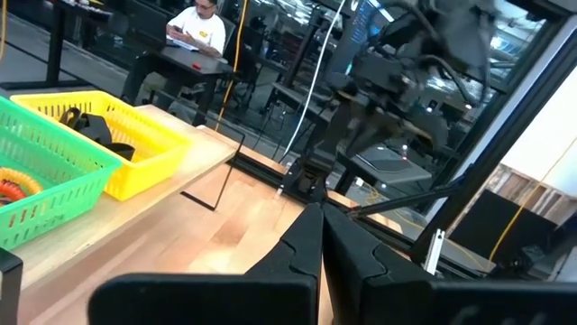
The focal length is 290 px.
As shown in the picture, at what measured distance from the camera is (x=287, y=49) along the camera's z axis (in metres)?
3.138

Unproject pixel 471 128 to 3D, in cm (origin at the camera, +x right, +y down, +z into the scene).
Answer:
(203.5, -42.0, 325.9)

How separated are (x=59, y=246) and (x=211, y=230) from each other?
337mm

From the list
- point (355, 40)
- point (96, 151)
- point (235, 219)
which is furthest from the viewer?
point (355, 40)

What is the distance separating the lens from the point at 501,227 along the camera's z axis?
2.975 m

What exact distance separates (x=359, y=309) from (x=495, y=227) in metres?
3.659

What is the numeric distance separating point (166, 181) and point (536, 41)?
12.678 feet

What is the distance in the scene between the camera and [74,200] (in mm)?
251

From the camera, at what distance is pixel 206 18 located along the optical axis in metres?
2.361

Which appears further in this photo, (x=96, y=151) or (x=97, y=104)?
(x=97, y=104)

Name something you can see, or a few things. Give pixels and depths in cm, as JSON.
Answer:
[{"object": "person", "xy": [198, 27], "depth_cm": 234.1}]

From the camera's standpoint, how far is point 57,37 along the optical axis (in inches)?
105.91

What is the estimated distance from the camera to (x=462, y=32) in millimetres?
348

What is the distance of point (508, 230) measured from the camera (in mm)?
2962

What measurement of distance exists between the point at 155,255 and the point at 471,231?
342.4cm

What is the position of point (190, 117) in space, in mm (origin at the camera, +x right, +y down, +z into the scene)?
(-898, -431, 2609)

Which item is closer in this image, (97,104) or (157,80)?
(97,104)

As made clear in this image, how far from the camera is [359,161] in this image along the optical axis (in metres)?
1.208
